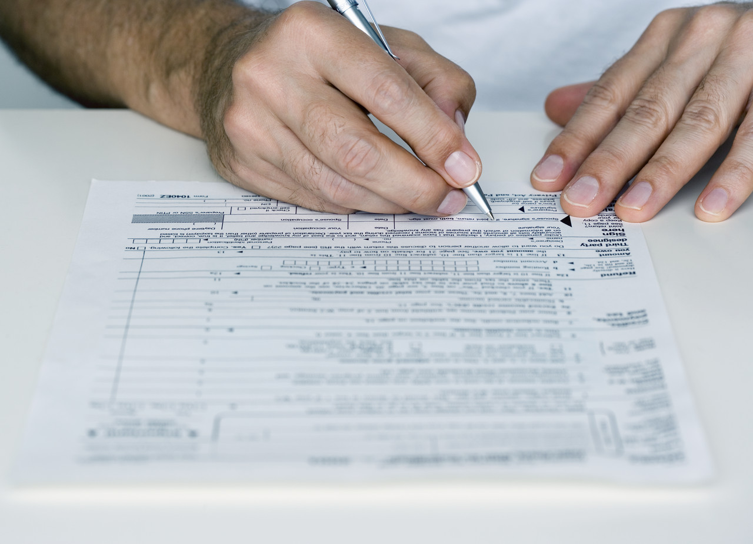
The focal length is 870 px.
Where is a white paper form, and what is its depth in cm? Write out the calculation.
Pixel: (358, 344)
Edge pixels: (53, 339), (675, 354)
Span in pixels = √((675 - 53)² + (354 - 339)²) = 622 px
Actual span ≈ 21.6 cm
Depth = focal length · actual span / span in pixels = 870 · 21.6 / 622 = 30.2 cm
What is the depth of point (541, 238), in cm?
35.4
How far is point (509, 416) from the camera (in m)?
0.284
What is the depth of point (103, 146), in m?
0.409
